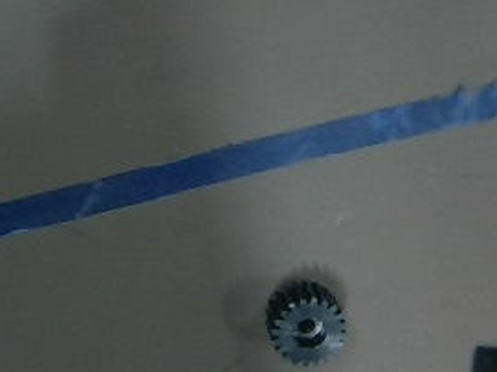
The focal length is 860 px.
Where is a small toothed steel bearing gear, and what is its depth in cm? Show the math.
Pixel: (306, 324)
Edge pixels: (285, 283), (323, 359)
Size in pixels = √((323 − 285)² + (359 − 283)²) = 85 px
Real size ≈ 2.6 cm
Distance from the camera = focal length × real size ÷ size in pixels = 860 × 2.6 ÷ 85 = 26.3 cm
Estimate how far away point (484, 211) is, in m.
0.249
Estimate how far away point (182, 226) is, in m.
0.247
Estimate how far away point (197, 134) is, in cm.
24.2
